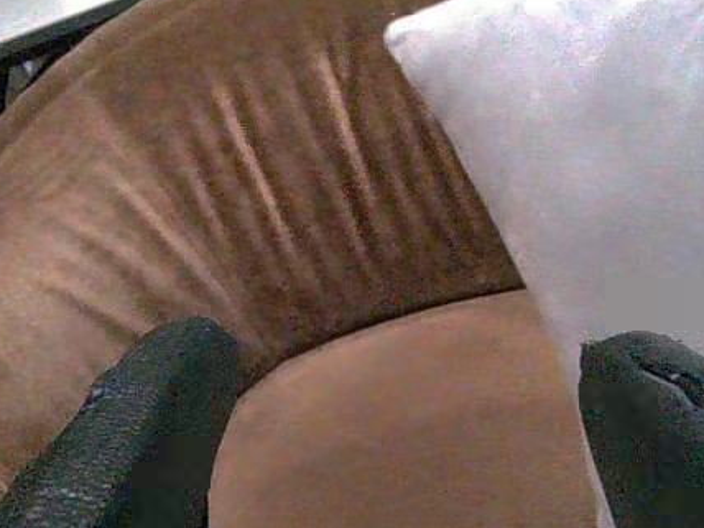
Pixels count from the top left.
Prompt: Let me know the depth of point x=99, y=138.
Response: ~0.624 m

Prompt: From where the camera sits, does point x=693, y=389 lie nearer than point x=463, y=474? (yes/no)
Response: yes

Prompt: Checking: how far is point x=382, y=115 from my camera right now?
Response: ~0.642 m

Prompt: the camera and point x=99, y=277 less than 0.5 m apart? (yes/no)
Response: no

